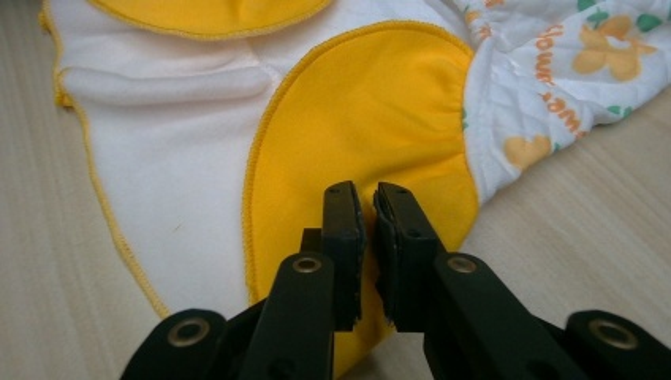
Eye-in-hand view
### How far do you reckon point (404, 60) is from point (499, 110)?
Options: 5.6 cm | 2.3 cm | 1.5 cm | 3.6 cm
3.6 cm

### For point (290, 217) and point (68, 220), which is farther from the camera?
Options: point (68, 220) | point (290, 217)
point (68, 220)

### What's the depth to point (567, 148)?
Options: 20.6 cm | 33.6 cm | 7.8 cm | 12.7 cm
12.7 cm

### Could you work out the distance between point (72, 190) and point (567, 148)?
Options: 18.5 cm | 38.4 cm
18.5 cm

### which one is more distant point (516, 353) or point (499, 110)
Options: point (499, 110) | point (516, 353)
point (499, 110)

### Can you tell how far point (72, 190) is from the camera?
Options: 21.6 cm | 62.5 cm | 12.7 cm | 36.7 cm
12.7 cm

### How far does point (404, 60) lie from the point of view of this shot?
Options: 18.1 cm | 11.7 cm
11.7 cm

